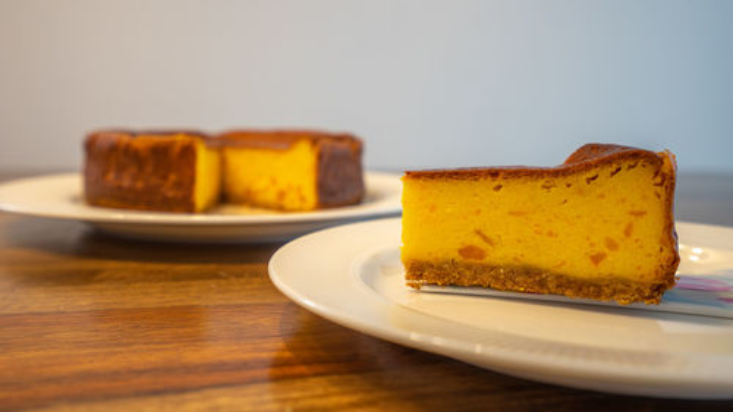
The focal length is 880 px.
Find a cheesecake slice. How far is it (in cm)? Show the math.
Location: (549, 226)
Opposite edges: (402, 229), (672, 223)
Apparent size = √((672 - 402)² + (229 - 223)²) = 270 px
Actual size ≈ 9.0 cm
Distance = focal length × actual size / apparent size = 880 × 9.0 / 270 = 29.3 cm
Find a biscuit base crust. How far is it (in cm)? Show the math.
Location: (535, 282)
Opposite edges: (406, 270), (664, 291)
Apparent size = √((664 - 406)² + (291 - 270)²) = 259 px
Actual size ≈ 8.6 cm
Distance = focal length × actual size / apparent size = 880 × 8.6 / 259 = 29.2 cm
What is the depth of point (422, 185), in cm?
30.3
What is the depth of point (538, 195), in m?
0.292
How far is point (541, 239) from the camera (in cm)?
29.3
